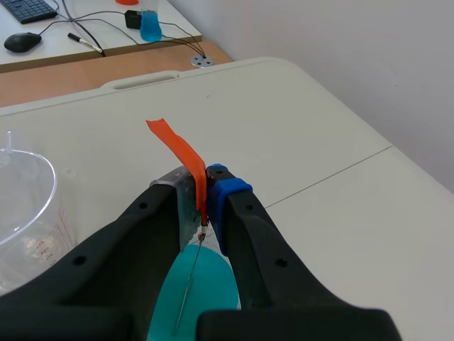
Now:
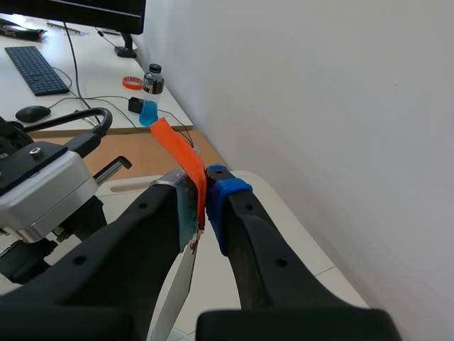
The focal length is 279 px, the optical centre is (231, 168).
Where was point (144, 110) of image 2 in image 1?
[144, 23]
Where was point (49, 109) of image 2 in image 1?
[39, 35]
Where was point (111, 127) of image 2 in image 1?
[111, 48]
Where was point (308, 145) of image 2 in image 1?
[344, 17]
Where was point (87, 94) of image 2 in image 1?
[77, 13]
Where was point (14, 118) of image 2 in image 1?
[5, 49]
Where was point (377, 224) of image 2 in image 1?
[440, 94]
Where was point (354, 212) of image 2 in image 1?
[408, 87]
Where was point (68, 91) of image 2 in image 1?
[56, 14]
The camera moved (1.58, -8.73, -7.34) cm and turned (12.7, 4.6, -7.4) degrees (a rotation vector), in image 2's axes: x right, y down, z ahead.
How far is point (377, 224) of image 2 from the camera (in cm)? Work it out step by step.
In image 1: (440, 94)
Lens distortion: too large to triangulate
Estimated depth ≈ 56.5 cm
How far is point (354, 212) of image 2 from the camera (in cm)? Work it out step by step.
In image 1: (408, 87)
Lens distortion: small
Without the rotation = (408, 87) rotated by (-12.7, -4.6, 7.4) degrees = (378, 173)
Disparity in y = 173 − 212 = -39 px
Pixels from centre = 173 − 168 = 5 px
Depth = (focal length × move down − pixels from centre × move ahead) ÷ disparity = (279 × (-8.73) − 5 × (-7.34)) ÷ (-39) = (-2435.67 − (-36.7)) ÷ (-39) = -2398.97 ÷ (-39) = 61.5 cm
